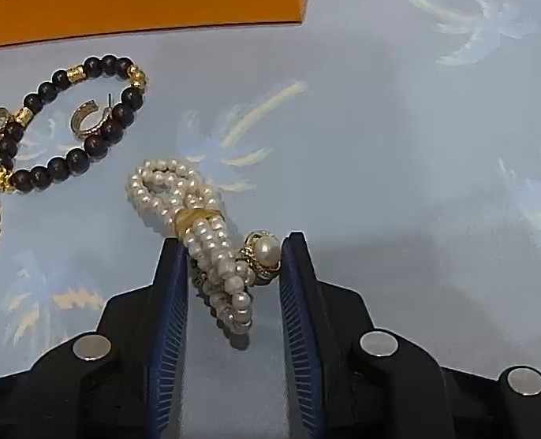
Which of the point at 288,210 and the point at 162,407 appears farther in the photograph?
the point at 288,210

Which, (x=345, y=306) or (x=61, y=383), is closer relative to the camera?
(x=61, y=383)

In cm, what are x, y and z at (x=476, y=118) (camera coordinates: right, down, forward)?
(6.5, -2.9, 14.1)

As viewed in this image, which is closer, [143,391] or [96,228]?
[143,391]

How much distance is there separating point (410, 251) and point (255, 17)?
112mm

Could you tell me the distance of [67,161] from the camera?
162 mm

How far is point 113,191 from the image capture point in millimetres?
158

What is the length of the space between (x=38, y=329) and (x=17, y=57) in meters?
0.150

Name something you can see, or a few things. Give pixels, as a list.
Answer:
- pearl bracelet [208,235]

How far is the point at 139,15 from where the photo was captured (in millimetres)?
188

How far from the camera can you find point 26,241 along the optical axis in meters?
0.154

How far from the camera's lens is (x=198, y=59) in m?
0.181

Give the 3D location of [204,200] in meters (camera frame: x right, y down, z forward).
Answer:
(-0.019, -0.005, 0.144)

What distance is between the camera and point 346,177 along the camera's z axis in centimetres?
14.2

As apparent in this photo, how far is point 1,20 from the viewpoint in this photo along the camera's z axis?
20.2 centimetres

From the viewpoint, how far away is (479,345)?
0.363 ft

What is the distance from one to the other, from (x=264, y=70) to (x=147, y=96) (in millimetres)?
46

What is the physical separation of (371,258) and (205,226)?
0.045 metres
